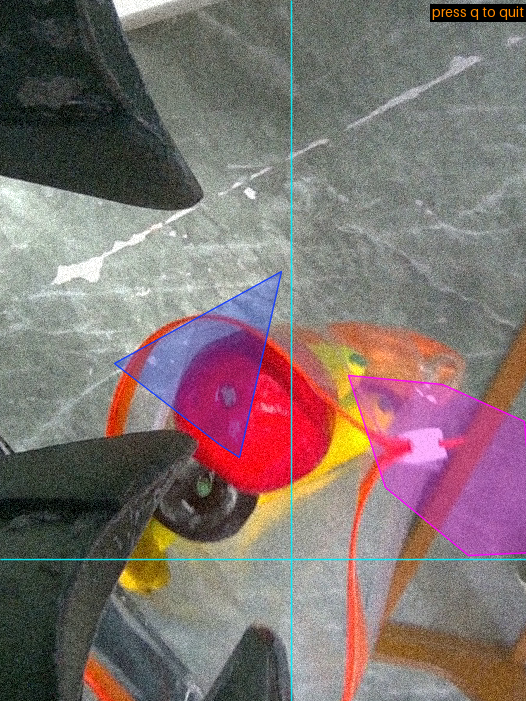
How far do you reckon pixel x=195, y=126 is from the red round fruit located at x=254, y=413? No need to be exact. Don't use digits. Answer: Twenty-two centimetres
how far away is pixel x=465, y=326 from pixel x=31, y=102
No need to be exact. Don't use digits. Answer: Thirty-eight centimetres
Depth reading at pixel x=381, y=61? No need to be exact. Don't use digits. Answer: Thirty-three centimetres
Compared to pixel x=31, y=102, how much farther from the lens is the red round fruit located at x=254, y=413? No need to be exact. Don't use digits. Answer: Thirteen centimetres
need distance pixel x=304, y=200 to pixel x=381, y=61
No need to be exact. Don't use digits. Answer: Ten centimetres
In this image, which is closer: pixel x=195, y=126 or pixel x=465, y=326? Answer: Pixel x=195, y=126
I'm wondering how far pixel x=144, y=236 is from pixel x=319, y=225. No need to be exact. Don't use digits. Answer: Twelve centimetres
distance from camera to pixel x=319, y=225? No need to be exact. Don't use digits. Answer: Thirty-six centimetres
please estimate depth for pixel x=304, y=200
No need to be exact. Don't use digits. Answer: Thirty-six centimetres
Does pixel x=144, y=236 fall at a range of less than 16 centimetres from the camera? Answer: No
